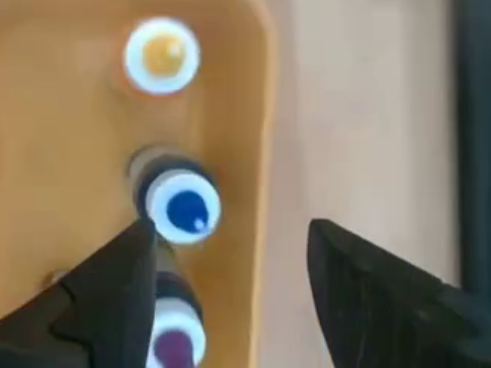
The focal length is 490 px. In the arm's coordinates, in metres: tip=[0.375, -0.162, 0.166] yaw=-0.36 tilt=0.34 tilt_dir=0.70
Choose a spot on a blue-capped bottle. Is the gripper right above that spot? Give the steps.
Blue-capped bottle: at (173, 185)
Going straight down, the gripper lands at: (171, 203)
Gap right in the image ≈ 0.002 m
Gap up in the image ≈ 0.006 m
Image right, in the arm's axes = (cos(yaw), sin(yaw)) = (cos(-0.36), sin(-0.36)) = (0.936, -0.352)
Image up, in the arm's axes = (-sin(yaw), cos(yaw)) = (0.352, 0.936)
Move = gap right × image right + gap up × image up = 0.002 × (0.936, -0.352) + 0.006 × (0.352, 0.936) = (0.004, 0.005) m
Goal = tip + move = (0.375, -0.162) + (0.004, 0.005) = (0.379, -0.157) m
Length of the move = √(0.004² + 0.005²) = 0.006 m
Lined up (within 0.02 m)? 0.006 < 0.02, so yes
